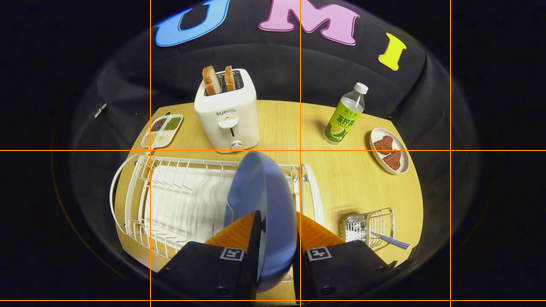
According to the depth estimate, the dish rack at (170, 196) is two hundred forty-two millimetres from the camera.
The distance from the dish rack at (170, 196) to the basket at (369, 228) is four hundred six millimetres.
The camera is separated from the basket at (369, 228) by one hundred sixty-six millimetres.
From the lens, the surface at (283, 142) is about three hundred fifty-seven millimetres away.
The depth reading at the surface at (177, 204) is two hundred thirty-six millimetres.
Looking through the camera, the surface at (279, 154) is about three hundred thirty-six millimetres away.
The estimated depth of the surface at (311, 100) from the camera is five hundred eight millimetres.
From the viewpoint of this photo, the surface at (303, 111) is four hundred twenty-nine millimetres away.
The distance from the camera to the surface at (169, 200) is two hundred thirty-six millimetres.
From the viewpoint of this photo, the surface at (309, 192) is two hundred ninety-one millimetres away.
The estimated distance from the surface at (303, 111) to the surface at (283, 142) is one hundred sixty-five millimetres.
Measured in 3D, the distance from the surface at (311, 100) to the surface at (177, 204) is five hundred ninety-two millimetres.
